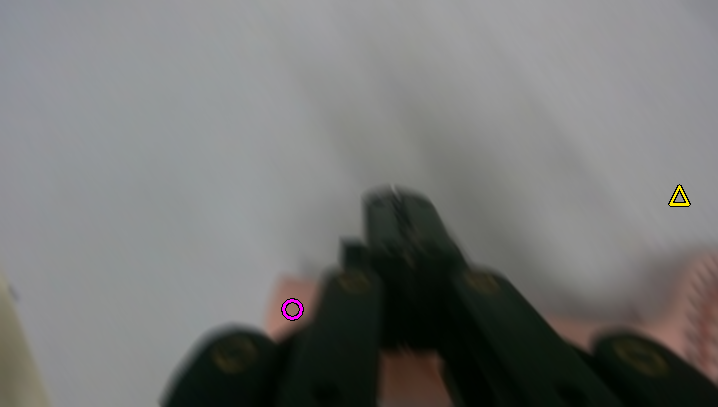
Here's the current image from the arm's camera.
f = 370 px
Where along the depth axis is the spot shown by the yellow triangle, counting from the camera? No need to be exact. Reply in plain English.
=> Estimated at 125 millimetres.
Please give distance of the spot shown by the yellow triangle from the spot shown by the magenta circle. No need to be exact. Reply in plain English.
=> Best guess: 134 millimetres.
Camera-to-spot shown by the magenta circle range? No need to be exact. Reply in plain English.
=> Roughly 92 millimetres.
